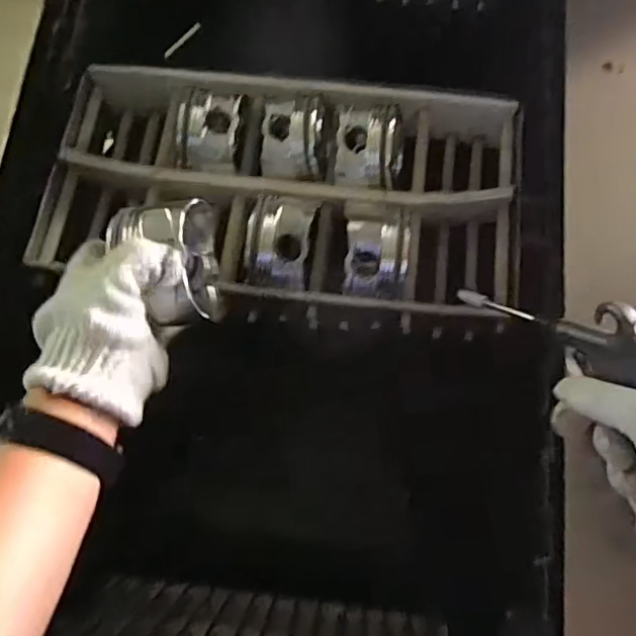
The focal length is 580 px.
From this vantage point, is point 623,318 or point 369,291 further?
point 369,291

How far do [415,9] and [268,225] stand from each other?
37.2 centimetres

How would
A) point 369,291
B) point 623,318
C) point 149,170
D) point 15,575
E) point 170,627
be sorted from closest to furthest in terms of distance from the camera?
point 15,575
point 623,318
point 369,291
point 149,170
point 170,627

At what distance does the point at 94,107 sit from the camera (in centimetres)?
57.1

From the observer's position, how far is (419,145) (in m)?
0.549

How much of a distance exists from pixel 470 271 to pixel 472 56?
0.295 metres

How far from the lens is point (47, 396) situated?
1.072 feet

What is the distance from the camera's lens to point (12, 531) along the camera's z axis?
0.934 ft

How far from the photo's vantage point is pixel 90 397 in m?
0.326

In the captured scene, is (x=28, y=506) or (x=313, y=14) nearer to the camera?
(x=28, y=506)

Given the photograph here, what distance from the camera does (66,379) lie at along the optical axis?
0.326 metres

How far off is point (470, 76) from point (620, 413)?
0.498 metres

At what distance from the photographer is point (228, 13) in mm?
683

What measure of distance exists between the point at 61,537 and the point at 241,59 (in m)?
0.594

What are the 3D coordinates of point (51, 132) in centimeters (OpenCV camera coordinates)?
(-26.6, -18.5, 58.5)

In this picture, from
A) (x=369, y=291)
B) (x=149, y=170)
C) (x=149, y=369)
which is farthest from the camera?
(x=149, y=170)

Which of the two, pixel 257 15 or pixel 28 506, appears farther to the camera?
pixel 257 15

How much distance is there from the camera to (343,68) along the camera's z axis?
28.05 inches

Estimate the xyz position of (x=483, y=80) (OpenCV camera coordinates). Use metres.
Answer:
(0.197, -0.282, 0.682)

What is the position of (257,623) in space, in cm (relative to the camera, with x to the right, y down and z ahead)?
(-7.0, 35.5, 68.3)

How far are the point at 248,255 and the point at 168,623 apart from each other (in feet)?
1.489

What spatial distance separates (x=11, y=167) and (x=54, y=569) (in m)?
0.395

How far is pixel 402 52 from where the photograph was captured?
69.2cm
